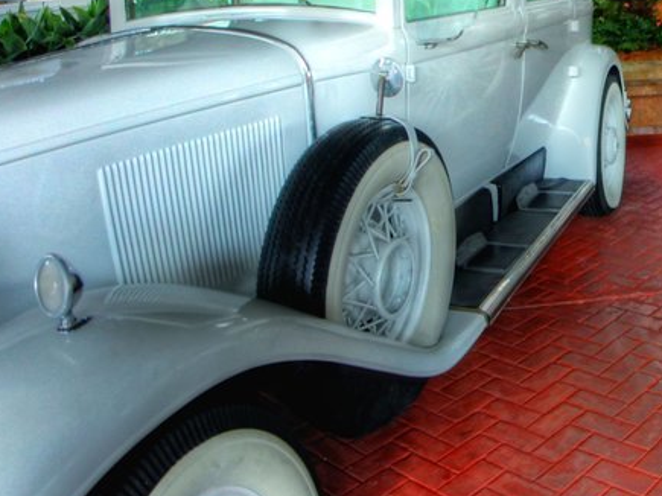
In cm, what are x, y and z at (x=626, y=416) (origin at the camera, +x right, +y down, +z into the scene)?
(111, 64, 331)

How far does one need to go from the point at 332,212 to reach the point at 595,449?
1318 millimetres

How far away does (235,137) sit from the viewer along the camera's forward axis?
2948mm

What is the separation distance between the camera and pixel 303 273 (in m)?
2.62

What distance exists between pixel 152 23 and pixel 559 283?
91.6 inches

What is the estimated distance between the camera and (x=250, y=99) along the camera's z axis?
116 inches

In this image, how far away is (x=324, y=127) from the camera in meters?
3.21

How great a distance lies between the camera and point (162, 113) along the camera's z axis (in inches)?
107

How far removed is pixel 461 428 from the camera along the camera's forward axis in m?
3.41

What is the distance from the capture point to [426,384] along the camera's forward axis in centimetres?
383

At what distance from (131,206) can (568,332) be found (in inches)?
85.8

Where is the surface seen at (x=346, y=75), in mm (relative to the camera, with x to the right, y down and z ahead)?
(71, -601, 3221)

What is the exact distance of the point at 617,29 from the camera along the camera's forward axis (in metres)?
8.77

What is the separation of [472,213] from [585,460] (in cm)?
142

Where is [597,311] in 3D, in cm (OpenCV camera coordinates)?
(130, 31, 428)

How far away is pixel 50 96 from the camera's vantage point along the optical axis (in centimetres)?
258

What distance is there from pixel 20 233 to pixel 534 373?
82.6 inches
